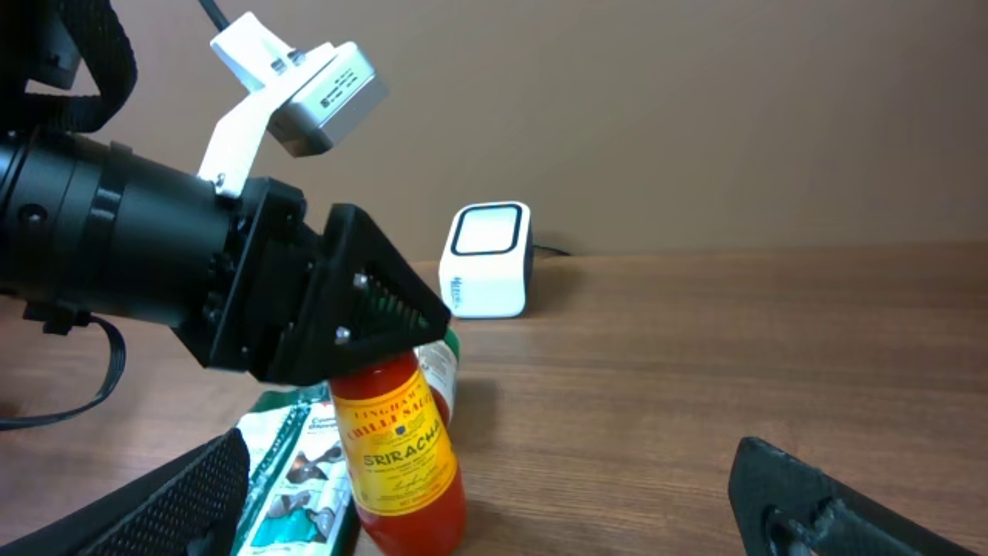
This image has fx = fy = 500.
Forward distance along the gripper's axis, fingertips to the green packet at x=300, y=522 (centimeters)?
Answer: Projected onto the approach axis, the distance from the fingertips to the green packet at x=300, y=522 comes to 13.8 cm.
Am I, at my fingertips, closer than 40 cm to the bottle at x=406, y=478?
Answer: yes
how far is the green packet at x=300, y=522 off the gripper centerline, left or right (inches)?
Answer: The lateral offset of the green packet at x=300, y=522 from the gripper fingertips is 4.5 in left.
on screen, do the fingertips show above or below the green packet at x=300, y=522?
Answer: The fingertips appear above the green packet at x=300, y=522 in the picture.
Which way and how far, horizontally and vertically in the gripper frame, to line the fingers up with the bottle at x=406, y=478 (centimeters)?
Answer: The sideways and vertical offset from the gripper's axis to the bottle at x=406, y=478 is 4.0 cm left and 11.6 cm down.
